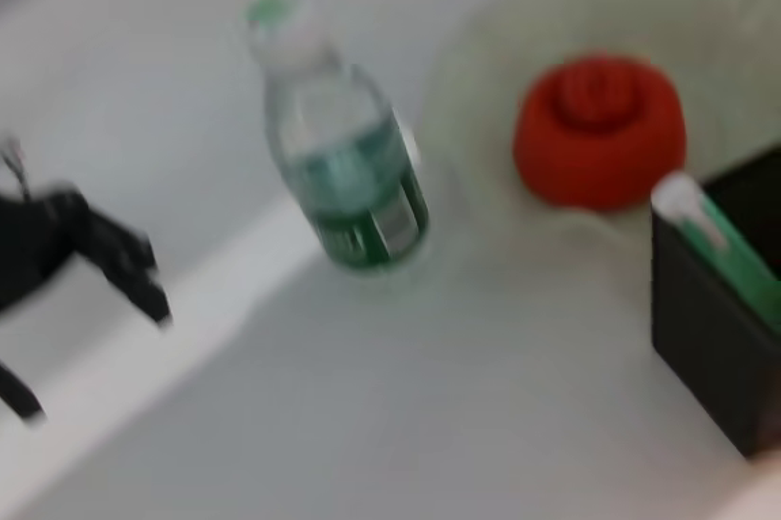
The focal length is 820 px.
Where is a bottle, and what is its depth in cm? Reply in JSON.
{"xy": [336, 143], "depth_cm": 35.6}
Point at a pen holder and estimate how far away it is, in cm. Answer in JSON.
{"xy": [713, 340], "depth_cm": 30.9}
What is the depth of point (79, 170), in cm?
57.6
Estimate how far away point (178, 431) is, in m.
0.434
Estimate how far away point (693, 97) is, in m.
0.454
